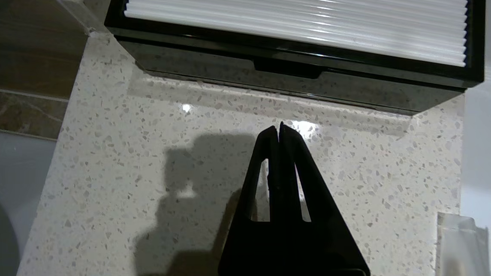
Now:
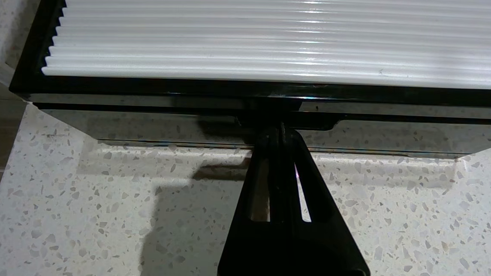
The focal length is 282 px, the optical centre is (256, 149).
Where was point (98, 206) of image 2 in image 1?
[142, 120]
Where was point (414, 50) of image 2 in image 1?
[381, 27]
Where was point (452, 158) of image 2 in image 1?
[409, 115]
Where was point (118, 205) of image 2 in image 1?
[157, 121]
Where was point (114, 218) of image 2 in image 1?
[154, 130]
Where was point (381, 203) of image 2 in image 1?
[350, 141]
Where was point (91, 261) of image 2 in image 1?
[137, 157]
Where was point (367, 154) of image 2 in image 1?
[346, 105]
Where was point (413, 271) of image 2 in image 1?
[363, 189]
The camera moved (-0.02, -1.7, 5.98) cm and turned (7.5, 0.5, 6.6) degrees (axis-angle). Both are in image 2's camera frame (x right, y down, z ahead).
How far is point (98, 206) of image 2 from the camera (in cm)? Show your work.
Same point in image 1: (142, 120)
Lens distortion: small
Corrected for the turn = (142, 120) rotated by (-7.5, -0.5, -6.6) degrees = (139, 170)
Parallax in x = 139 − 98 = 41 px
Pixels from centre = 139 − 256 = -117 px
Depth = (focal length × move right − pixels from centre × move ahead) / parallax = (282 × (-0.02) − (-117) × 5.98) / 41 = (-5.64 − (-699.66)) / 41 = 694.02 / 41 = 16.9 cm
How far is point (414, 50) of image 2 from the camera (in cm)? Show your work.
Same point in image 1: (381, 27)
Lens distortion: small
Corrected for the turn = (381, 27) rotated by (-7.5, -0.5, -6.6) degrees = (360, 57)
Parallax in x = 360 − 414 = -54 px
Pixels from centre = 360 − 256 = 104 px
Depth = (focal length × move right − pixels from centre × move ahead) / parallax = (282 × (-0.02) − 104 × 5.98) / (-54) = (-5.64 − 621.92) / (-54) = -627.56 / (-54) = 11.6 cm
